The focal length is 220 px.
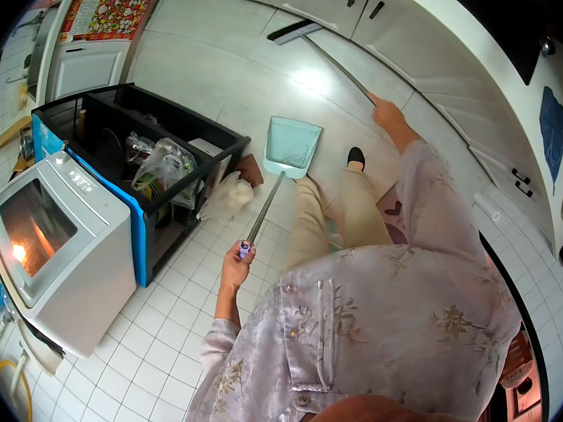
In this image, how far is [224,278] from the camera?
0.45 metres

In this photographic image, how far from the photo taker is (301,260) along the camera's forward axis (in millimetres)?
703

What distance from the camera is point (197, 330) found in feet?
2.22

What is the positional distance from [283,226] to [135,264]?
37.86 inches

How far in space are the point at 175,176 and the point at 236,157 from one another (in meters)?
0.49

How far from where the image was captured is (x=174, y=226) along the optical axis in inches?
37.59

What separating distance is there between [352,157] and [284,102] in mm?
454

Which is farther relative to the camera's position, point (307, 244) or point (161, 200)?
point (307, 244)

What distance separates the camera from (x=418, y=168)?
297 millimetres

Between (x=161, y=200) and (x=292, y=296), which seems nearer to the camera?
(x=292, y=296)

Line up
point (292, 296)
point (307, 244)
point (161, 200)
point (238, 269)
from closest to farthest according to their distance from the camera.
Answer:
point (292, 296)
point (238, 269)
point (161, 200)
point (307, 244)

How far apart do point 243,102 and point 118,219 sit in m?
0.87

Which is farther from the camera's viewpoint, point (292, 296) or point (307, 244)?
point (307, 244)

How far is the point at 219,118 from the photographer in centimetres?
108.7

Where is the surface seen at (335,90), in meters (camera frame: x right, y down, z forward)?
(0.264, -0.601, 0.935)

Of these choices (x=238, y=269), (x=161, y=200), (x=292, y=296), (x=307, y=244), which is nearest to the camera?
(x=292, y=296)

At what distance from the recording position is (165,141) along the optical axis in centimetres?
71.6

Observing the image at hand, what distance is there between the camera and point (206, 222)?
3.651 feet

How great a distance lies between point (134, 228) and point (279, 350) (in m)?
0.48

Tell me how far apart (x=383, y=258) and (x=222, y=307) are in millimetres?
341

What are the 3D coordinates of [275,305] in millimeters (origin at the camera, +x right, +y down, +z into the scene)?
(-9, 127, 273)

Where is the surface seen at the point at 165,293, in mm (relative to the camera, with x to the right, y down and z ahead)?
(-466, 326, 732)

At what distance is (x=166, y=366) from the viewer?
0.51 m
